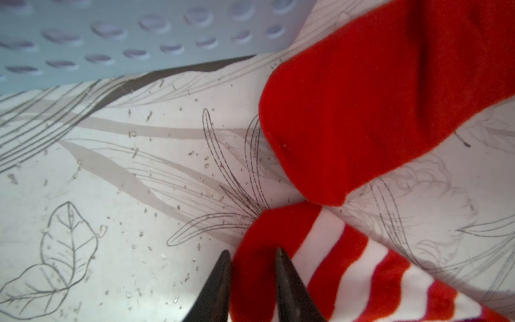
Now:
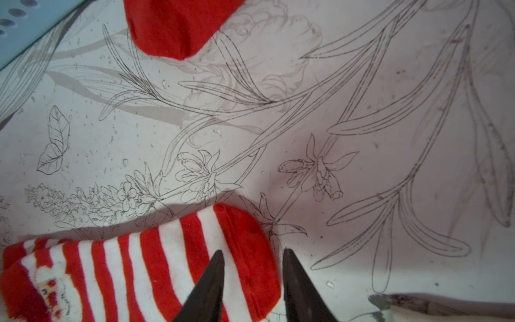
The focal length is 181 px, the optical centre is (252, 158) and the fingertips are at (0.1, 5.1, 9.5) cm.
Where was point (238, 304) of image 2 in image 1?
out of view
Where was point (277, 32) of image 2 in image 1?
[438, 198]
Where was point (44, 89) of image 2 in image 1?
[48, 169]
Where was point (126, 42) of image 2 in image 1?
[242, 147]
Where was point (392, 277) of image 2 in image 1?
out of view
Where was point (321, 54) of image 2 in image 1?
[476, 232]
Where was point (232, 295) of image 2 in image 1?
out of view
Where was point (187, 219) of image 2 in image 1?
out of view
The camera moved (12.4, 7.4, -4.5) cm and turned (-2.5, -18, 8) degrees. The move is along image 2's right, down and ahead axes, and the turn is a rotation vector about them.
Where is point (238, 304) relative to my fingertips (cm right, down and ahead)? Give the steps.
Same point in image 1: out of view, so can't triangulate
Depth ≈ 12.2 cm
Right of the camera ≈ -0.9 cm
Down from the camera ≈ 9.2 cm
From the fingertips = (right, down, depth) − fingertips = (-0.9, 9.2, 12.2) − (0.1, 5.1, 9.5) = (-1.0, 4.1, 2.7) cm
If I closed now, would that point be between the fingertips? no
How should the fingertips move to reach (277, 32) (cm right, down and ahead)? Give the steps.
Same point in image 1: (438, 198)
Lens distortion: small
Corrected for the turn = (438, 198) rotated by (2.5, 18, -8) degrees = (624, 164)
Parallax in x = 624 − 277 = 347 px
Pixels from centre = 624 − 252 = 372 px
Depth = (focal length × move right − pixels from centre × move ahead) ÷ parallax = (181 × 12.4 − 372 × (-4.5)) ÷ 347 = (2244.4 − (-1674)) ÷ 347 = 3918.4 ÷ 347 = 11.3 cm
Right of the camera ≈ 1.5 cm
Down from the camera ≈ -7.3 cm
From the fingertips = (right, down, depth) − fingertips = (1.5, -7.3, 11.3) − (0.1, 5.1, 9.5) = (1.4, -12.4, 1.8) cm
If I closed now, would that point be between the fingertips? no
